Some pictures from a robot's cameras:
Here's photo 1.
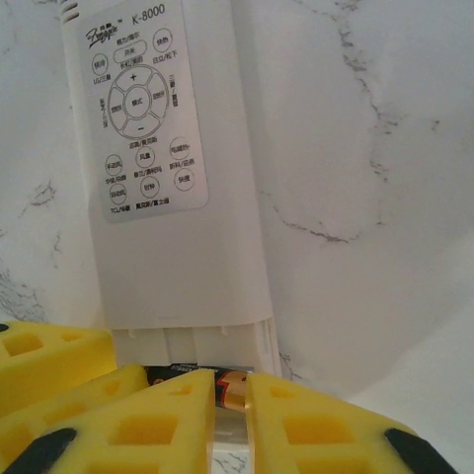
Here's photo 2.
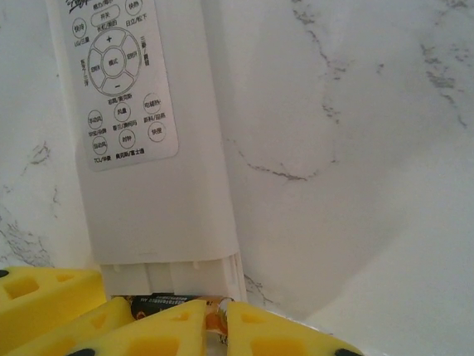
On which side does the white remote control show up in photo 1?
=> left
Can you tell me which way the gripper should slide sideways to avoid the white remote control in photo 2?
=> right
